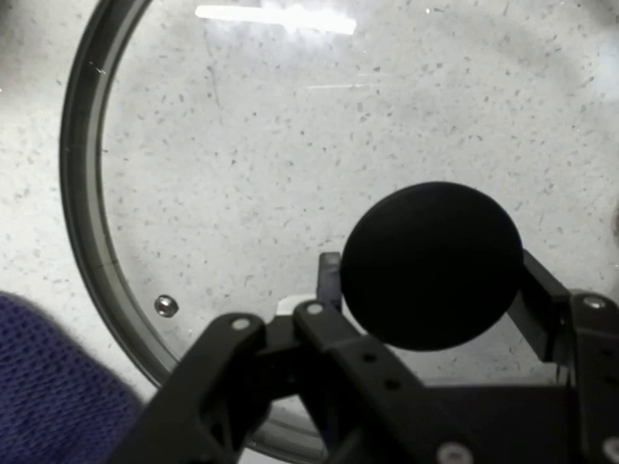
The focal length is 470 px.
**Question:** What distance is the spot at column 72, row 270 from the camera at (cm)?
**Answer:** 24.1 centimetres

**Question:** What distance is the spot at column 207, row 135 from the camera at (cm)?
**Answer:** 22.1 centimetres

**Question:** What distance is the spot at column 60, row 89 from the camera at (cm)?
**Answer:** 21.7 centimetres

